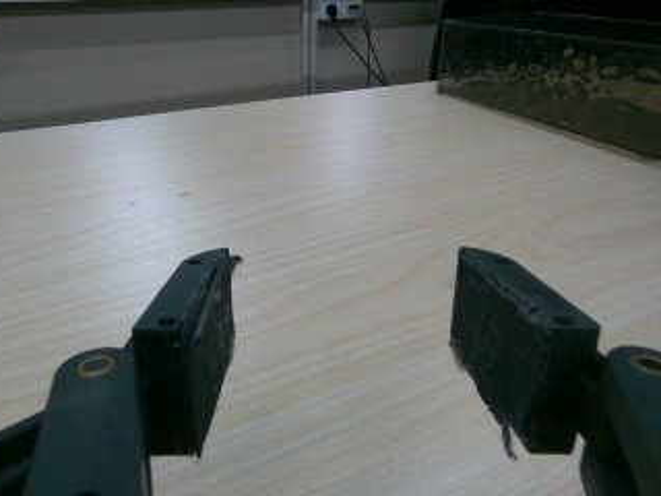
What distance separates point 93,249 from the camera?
0.232 m

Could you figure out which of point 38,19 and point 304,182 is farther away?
Point 38,19

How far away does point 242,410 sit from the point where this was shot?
0.154 m

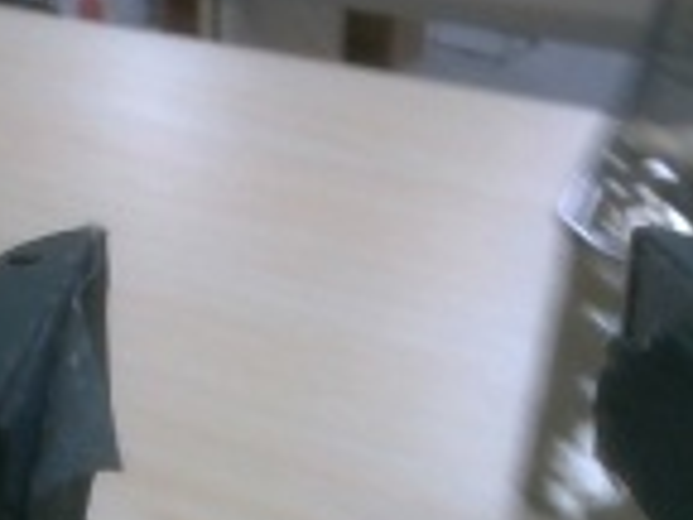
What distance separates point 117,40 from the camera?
0.520 m

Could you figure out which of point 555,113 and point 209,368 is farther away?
Point 555,113

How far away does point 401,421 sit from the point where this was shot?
0.278 m

